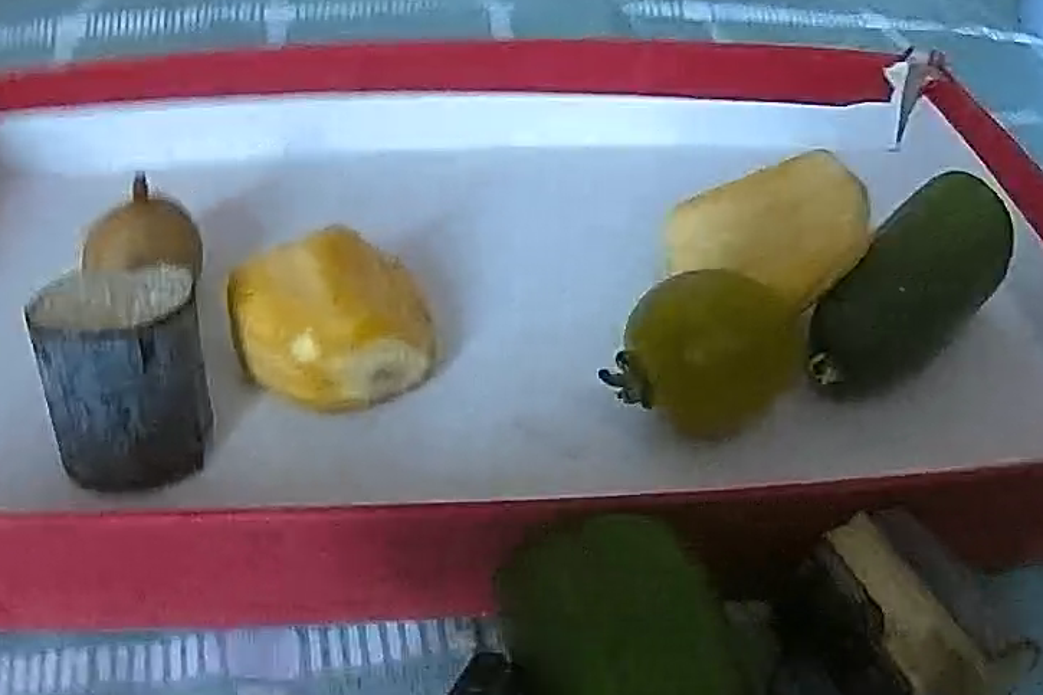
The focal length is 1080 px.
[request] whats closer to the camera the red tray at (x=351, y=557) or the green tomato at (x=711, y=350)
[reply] red tray
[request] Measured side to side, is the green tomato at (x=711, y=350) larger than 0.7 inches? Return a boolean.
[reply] True
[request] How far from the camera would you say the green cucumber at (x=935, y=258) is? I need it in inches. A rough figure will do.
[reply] 10
